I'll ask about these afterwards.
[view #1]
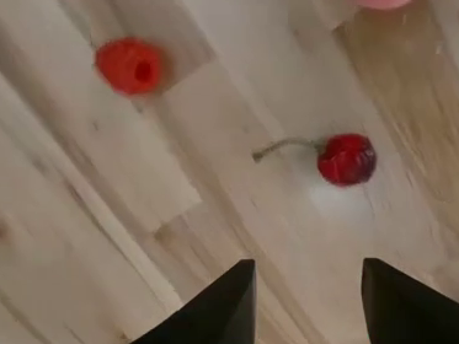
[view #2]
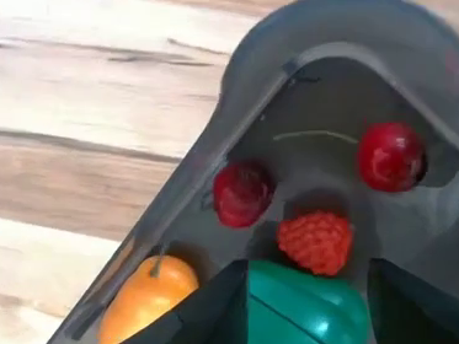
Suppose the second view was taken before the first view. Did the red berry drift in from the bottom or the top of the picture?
The bottom.

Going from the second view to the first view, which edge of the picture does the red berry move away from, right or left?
Right.

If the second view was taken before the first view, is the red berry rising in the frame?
Yes.

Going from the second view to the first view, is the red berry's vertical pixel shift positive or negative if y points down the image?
Negative.

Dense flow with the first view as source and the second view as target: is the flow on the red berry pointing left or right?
Right.

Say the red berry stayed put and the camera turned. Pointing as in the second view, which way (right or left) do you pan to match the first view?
Right.

